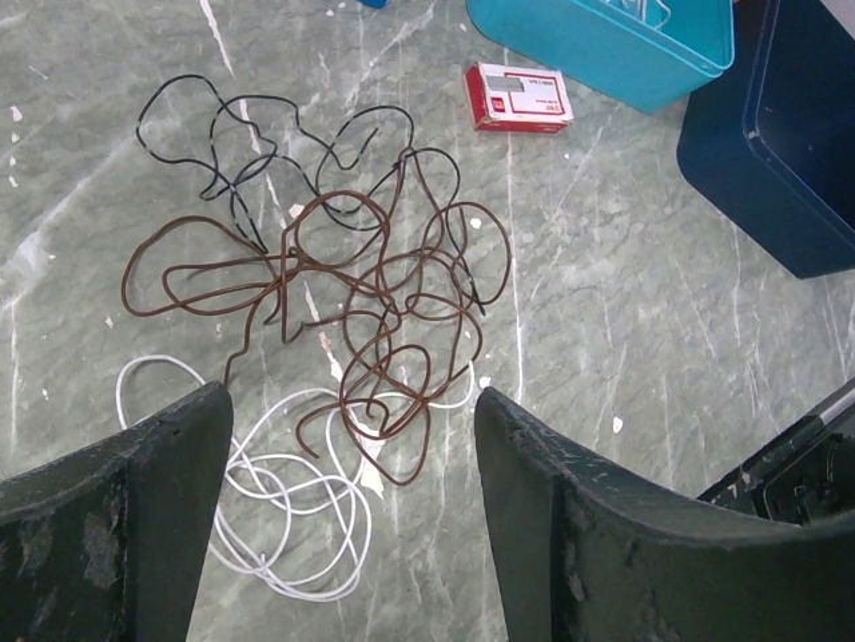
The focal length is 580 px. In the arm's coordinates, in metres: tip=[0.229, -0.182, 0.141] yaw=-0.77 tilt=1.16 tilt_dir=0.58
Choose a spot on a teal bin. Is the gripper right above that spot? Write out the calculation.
Teal bin: at (645, 50)
Where the gripper would land: (232, 417)
Offset right in the picture ≈ 0.238 m
Offset up in the picture ≈ 0.240 m
Picture right, in the arm's axes = (cos(yaw), sin(yaw)) = (cos(-0.77), sin(-0.77)) = (0.718, -0.696)
Picture up, in the arm's axes = (-sin(yaw), cos(yaw)) = (0.696, 0.718)
Move = offset right × picture right + offset up × picture up = 0.238 × (0.718, -0.696) + 0.240 × (0.696, 0.718) = (0.338, 0.007) m
Target = tip + move = (0.229, -0.182) + (0.338, 0.007) = (0.567, -0.175) m
Distance to move = √(0.338² + 0.007²) = 0.338 m
Lined up (within 0.02 m)? 0.338 ≥ 0.02, so no
